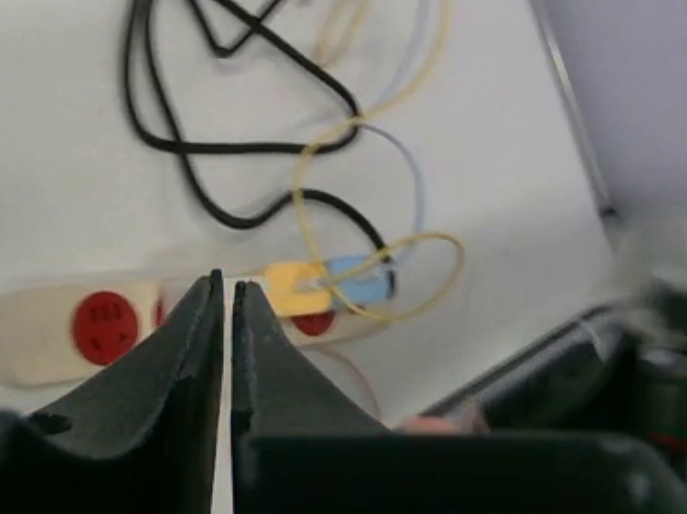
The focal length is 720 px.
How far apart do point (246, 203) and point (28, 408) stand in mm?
182

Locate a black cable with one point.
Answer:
(154, 81)

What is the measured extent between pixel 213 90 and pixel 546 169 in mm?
373

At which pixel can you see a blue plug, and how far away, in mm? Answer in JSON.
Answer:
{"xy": [361, 284], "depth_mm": 405}

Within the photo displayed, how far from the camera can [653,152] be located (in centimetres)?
78.5

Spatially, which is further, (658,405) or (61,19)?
(61,19)

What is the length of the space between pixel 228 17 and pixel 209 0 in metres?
0.017

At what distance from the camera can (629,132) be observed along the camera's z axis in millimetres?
794

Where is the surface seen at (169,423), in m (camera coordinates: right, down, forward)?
(-0.018, 0.018, 0.075)

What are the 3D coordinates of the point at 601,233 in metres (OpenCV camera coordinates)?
(0.255, -0.025, 0.749)

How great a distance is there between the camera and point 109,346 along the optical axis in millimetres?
346

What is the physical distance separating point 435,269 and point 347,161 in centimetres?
11.3

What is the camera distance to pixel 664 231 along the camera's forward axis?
236 millimetres

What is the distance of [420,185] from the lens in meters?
0.573

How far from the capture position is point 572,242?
0.709 meters

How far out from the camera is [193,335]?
10.7 cm

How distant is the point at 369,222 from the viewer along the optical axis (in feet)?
1.728

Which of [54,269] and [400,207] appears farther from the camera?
[400,207]

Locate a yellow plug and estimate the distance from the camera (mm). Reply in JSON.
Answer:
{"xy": [303, 282], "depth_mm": 379}

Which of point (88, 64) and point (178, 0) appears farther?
point (178, 0)
